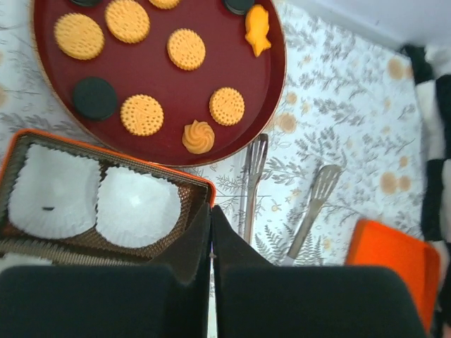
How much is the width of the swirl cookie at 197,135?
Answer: 3.9 centimeters
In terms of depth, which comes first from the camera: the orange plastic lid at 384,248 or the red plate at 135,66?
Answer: the red plate
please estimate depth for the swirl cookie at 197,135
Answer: 36.7 centimeters
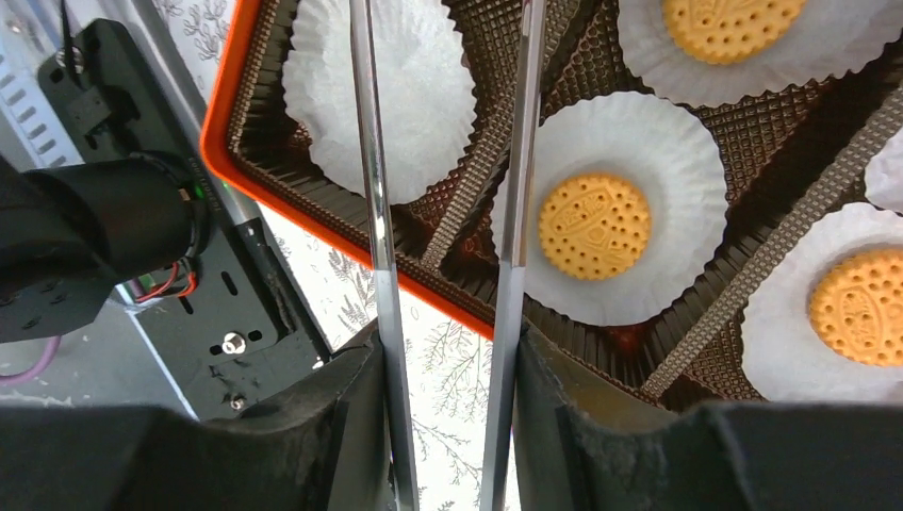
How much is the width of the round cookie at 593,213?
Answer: 4.6 centimeters
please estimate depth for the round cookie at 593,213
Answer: 19.8 centimeters
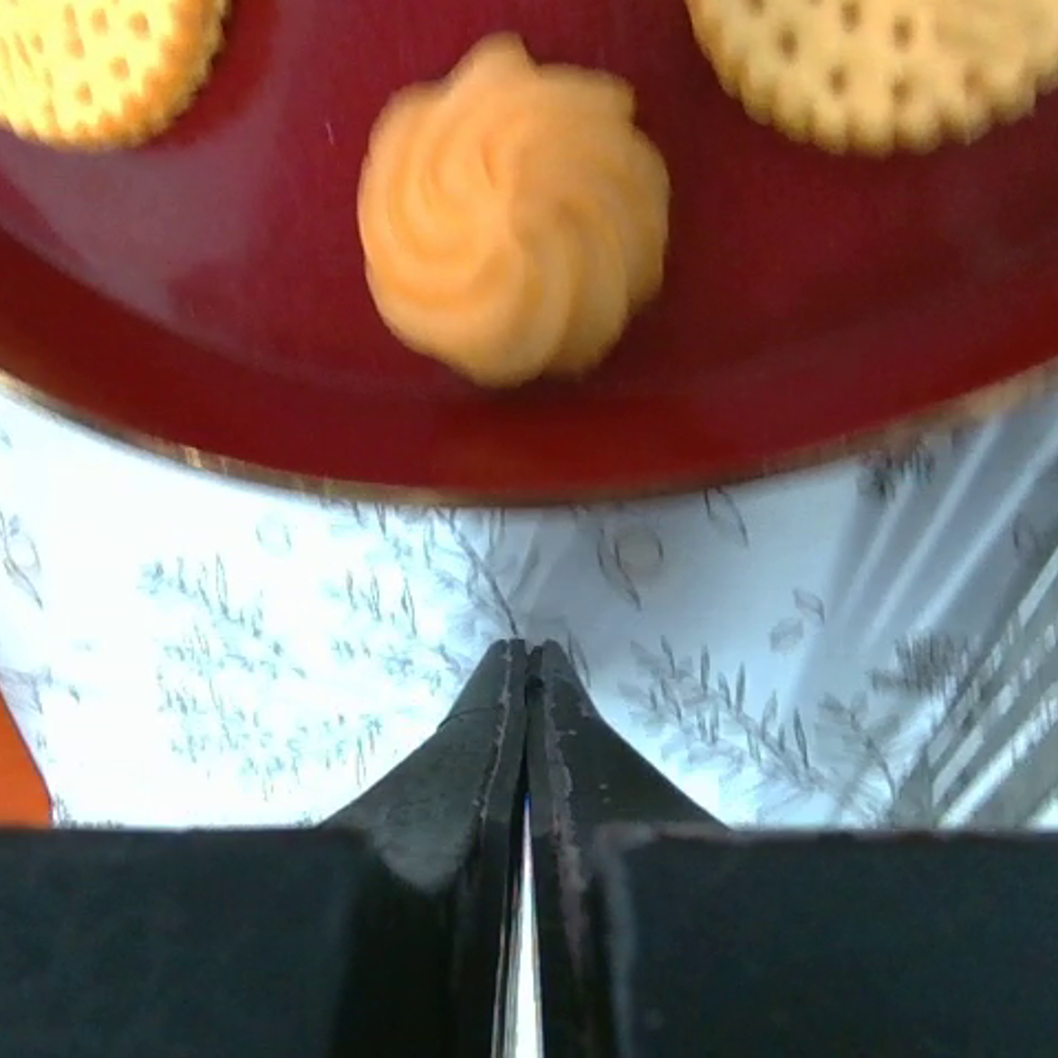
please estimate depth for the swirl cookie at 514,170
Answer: 11.6 centimeters
